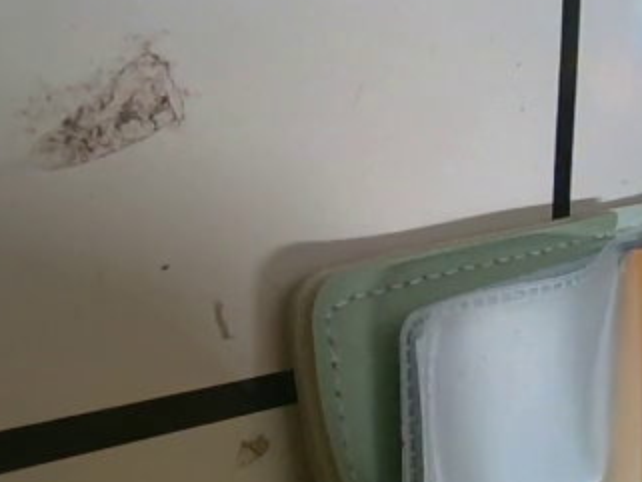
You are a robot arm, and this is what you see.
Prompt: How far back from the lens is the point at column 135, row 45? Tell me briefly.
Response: The point at column 135, row 45 sits about 0.07 metres away.

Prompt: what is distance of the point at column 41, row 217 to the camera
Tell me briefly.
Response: 0.07 metres, roughly.

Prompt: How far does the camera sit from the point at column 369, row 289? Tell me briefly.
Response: Somewhere near 0.09 metres.

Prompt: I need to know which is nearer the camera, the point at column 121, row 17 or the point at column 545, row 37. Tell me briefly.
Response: Looks like the point at column 121, row 17.

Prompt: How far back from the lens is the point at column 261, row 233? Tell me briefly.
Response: I'd say 0.08 metres.

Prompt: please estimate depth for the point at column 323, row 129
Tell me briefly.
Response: That's 0.09 metres.

